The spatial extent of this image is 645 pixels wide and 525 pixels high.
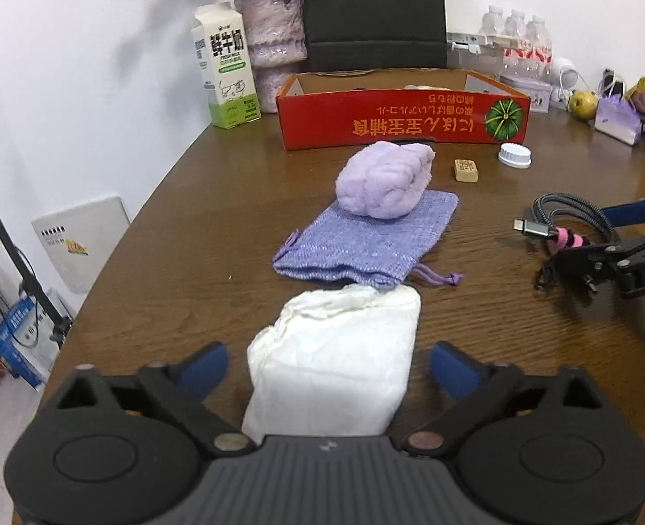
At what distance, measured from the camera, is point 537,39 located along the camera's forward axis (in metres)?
0.509

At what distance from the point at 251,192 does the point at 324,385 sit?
23.8 centimetres

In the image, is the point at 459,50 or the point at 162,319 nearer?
the point at 162,319

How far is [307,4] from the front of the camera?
45.0 centimetres

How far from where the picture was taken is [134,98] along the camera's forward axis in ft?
2.031

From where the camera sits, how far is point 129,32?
1.690 feet

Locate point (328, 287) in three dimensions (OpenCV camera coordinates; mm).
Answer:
(4, 15, 204)

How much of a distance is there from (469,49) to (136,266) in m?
0.615

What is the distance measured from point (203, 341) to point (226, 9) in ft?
1.794

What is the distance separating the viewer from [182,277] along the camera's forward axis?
9.05 inches

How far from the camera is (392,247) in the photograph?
0.209 metres

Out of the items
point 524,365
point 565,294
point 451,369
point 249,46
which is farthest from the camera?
point 249,46

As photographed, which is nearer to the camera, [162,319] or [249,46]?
[162,319]

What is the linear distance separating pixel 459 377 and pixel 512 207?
0.209m

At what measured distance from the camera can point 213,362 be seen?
12.3cm

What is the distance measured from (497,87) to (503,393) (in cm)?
50.0

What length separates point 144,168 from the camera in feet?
2.409

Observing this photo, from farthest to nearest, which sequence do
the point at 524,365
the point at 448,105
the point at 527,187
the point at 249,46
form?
the point at 249,46 > the point at 448,105 > the point at 527,187 > the point at 524,365

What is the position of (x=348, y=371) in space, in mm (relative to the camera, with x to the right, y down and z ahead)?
(10, 45, 131)

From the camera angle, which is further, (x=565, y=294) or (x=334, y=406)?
(x=565, y=294)

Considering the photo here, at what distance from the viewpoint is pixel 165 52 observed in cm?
56.2

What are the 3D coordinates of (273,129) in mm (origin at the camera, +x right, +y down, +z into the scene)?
(-77, -205, 484)

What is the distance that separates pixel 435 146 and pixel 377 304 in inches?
11.20
